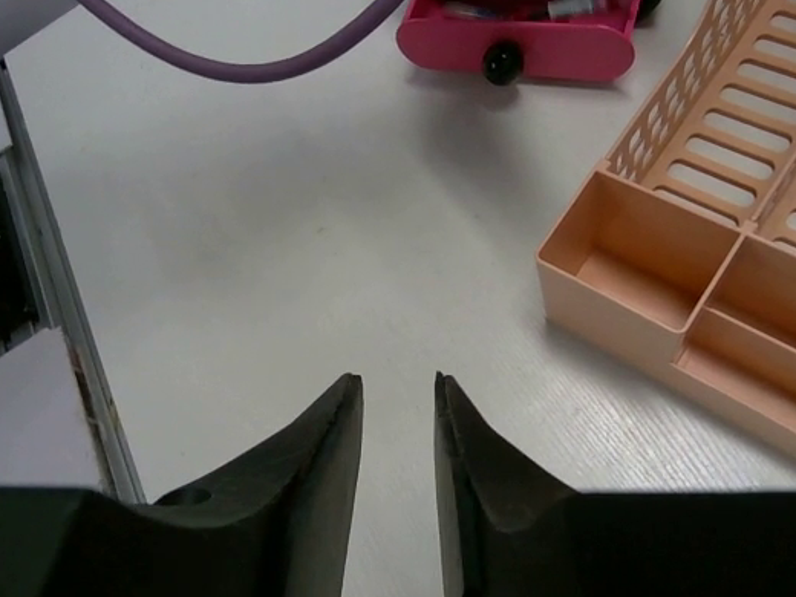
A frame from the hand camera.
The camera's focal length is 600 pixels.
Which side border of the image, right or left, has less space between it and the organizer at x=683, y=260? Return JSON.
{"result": "right"}
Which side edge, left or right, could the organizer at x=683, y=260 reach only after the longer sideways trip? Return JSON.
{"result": "left"}
